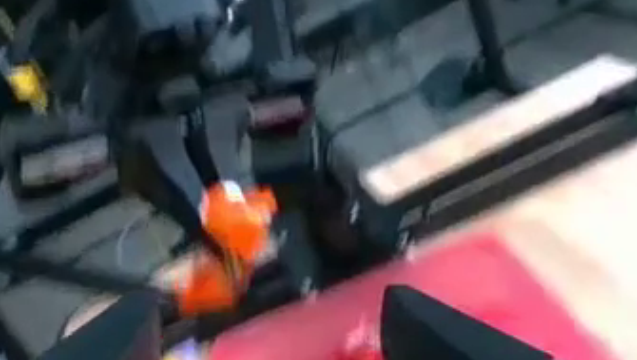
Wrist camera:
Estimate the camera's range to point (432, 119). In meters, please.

2.829 m, roughly.

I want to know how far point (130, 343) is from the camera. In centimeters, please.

About 7.7 cm.

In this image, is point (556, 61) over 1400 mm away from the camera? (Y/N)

Y

